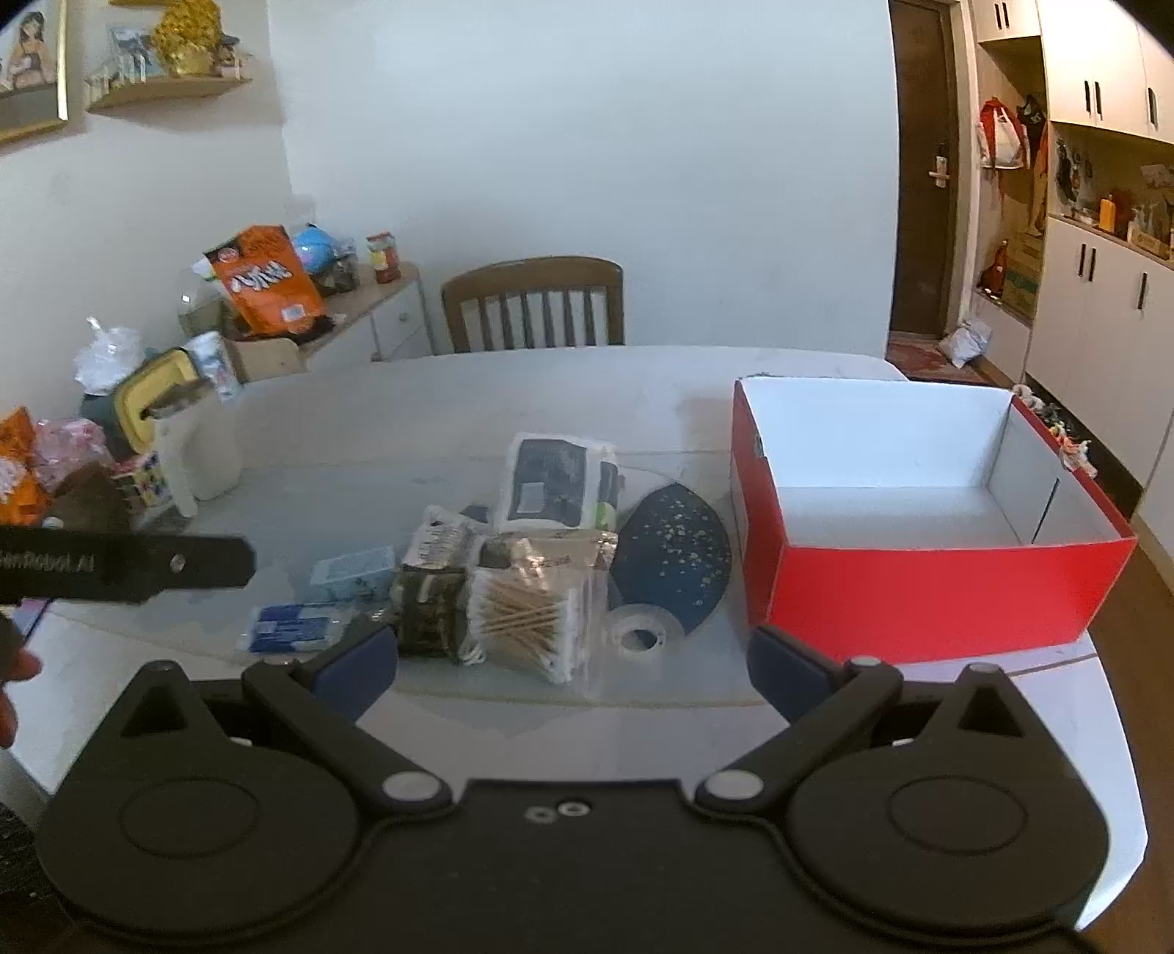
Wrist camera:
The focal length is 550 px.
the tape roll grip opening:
4.6 centimetres
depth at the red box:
38.8 centimetres
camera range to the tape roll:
33.2 centimetres
